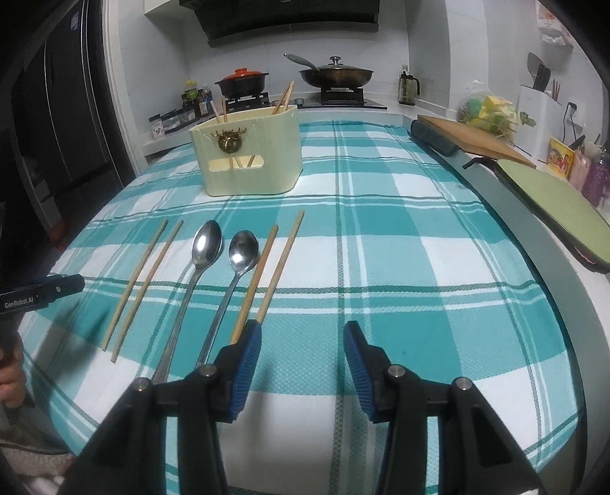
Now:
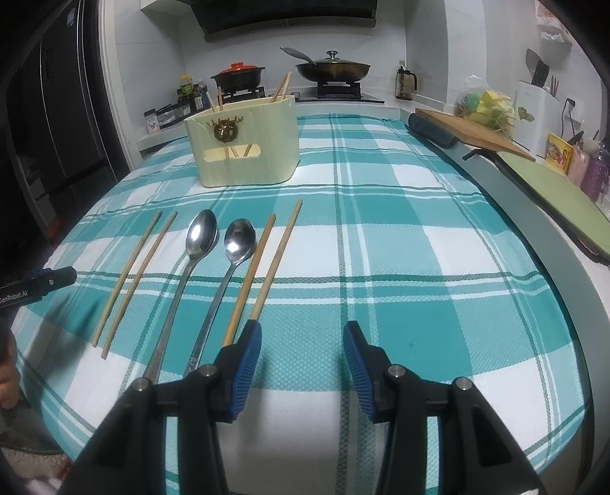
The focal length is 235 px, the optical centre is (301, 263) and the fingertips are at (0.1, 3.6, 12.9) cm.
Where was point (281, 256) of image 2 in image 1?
[283, 267]
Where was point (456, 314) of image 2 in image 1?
[449, 324]
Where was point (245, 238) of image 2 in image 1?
[248, 250]
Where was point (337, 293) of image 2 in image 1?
[336, 304]
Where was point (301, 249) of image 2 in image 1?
[302, 260]
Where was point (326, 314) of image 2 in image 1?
[324, 324]
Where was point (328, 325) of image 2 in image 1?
[326, 334]
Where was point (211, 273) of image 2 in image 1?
[216, 283]
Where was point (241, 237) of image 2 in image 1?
[244, 248]
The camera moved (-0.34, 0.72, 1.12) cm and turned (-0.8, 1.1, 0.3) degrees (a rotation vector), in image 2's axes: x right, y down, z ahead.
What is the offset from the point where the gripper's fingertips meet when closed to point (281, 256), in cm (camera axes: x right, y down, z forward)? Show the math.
In image 1: (283, 267)
Lens distortion: small
Corrected for the turn = (283, 267) rotated by (0.8, -1.1, -0.3) degrees = (278, 264)
Disparity in y = 264 - 256 = 8 px, too small to triangulate
Depth ≈ 22.6 cm
Right of the camera = (x - centre x) * depth / focal length = (281 - 301) * 22.6 / 235 = -1.9 cm
Down from the camera = (y - centre y) * depth / focal length = (256 - 263) * 22.6 / 235 = -0.7 cm
Offset = (right, down, depth) - fingertips = (-1.9, -0.7, 22.6) - (0.1, 3.6, 12.9) = (-2.0, -4.3, 9.7) cm
Would closing now pinch that exact spot? no
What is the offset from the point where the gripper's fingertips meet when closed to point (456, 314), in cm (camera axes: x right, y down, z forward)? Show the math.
In image 1: (449, 324)
Lens distortion: too large to triangulate
Depth ≈ 16.0 cm
Right of the camera ≈ 12.9 cm
Down from the camera ≈ 4.2 cm
Offset = (right, down, depth) - fingertips = (12.9, 4.2, 16.0) - (0.1, 3.6, 12.9) = (12.8, 0.6, 3.1) cm
Would closing now pinch that exact spot? no
